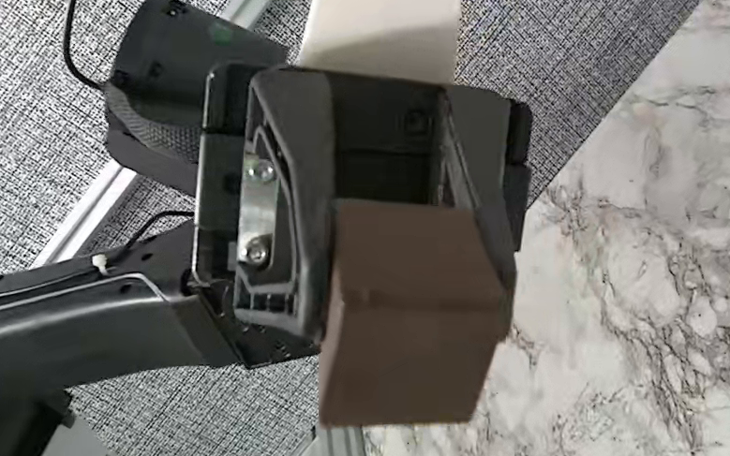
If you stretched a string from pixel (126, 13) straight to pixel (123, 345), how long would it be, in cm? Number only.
44.0
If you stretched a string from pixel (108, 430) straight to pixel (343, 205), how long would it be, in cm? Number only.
83.0
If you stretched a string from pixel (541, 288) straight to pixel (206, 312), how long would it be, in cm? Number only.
41.9
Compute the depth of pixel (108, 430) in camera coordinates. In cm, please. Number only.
86.0
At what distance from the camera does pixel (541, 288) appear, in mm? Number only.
645
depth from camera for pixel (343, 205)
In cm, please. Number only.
12.4
